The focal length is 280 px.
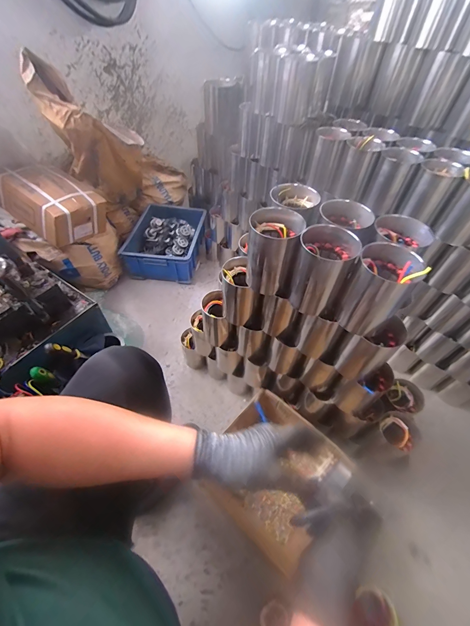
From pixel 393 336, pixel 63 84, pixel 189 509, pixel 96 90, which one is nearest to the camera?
pixel 393 336

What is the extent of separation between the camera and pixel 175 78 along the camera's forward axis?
1515 millimetres

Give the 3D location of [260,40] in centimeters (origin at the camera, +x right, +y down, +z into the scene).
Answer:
(8.3, -88.9, 91.2)

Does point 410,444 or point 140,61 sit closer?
point 410,444

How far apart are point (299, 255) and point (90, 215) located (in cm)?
90.4

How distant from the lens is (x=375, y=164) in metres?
0.677

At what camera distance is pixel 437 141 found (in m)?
0.800

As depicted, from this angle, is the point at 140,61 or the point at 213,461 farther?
the point at 140,61

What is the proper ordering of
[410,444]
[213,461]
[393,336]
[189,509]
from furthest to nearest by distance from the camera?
1. [189,509]
2. [410,444]
3. [393,336]
4. [213,461]

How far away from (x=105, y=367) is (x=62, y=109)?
85.9 centimetres

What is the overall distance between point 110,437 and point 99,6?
1.485m

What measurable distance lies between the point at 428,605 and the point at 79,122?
1.596m

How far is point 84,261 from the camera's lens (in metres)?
1.073

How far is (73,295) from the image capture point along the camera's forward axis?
0.831 m

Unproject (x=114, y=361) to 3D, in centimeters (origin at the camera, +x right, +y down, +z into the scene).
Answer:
(-19.6, 7.8, 45.4)

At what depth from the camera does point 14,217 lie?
40.32 inches

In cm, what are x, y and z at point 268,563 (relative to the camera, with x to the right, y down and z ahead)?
(8.1, 59.7, 66.5)

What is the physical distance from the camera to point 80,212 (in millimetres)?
987

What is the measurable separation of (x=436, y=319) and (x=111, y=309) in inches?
45.05

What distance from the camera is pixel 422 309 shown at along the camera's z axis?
32.04 inches

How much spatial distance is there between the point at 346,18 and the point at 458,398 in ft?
7.052

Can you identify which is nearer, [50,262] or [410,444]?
[410,444]

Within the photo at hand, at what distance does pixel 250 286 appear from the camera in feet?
1.793
